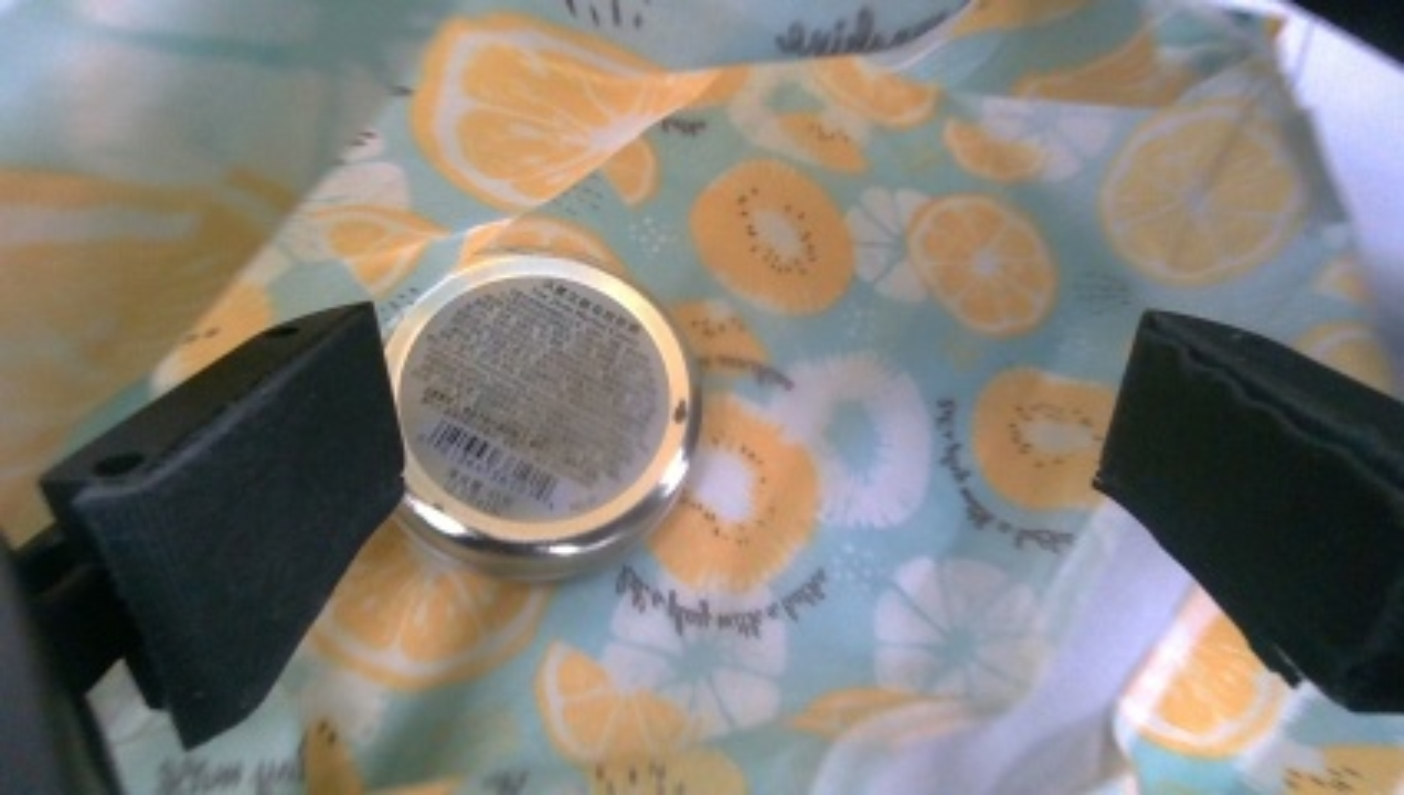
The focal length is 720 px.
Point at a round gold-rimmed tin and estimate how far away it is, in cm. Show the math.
Location: (544, 375)
Opposite edges: (533, 256), (560, 573)
Size in pixels = √((560 - 533)² + (573 - 256)²) = 318 px
Real size ≈ 6.6 cm
Depth = focal length × real size / size in pixels = 720 × 6.6 / 318 = 14.9 cm
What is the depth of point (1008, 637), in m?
0.171
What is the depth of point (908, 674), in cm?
16.2
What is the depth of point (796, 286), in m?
0.195
